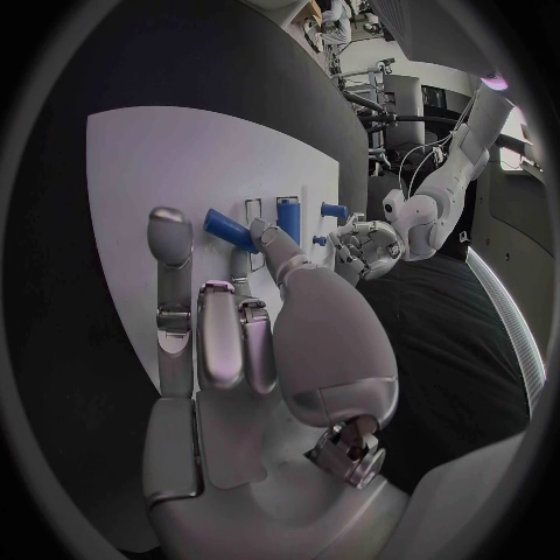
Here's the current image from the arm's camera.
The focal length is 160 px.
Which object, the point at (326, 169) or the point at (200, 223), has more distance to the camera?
point at (326, 169)
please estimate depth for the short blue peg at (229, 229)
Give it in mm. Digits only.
115
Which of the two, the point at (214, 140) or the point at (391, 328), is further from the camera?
point at (391, 328)
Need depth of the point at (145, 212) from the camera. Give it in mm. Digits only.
79
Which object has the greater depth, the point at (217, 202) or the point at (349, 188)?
point at (349, 188)
